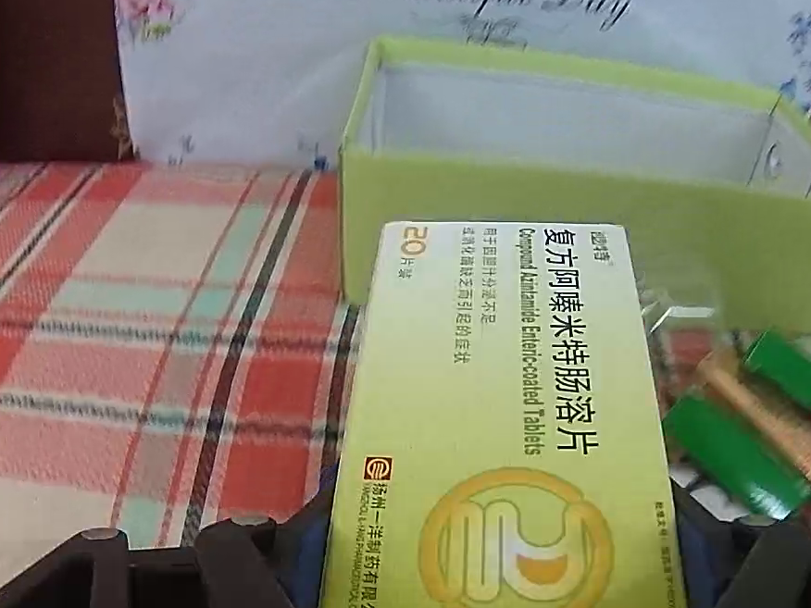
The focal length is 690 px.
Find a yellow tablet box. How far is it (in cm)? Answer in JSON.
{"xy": [504, 525], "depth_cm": 11.4}
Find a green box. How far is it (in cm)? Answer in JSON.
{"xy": [745, 215], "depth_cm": 30.9}
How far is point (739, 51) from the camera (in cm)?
41.9
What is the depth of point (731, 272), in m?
0.333
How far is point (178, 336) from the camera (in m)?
0.303
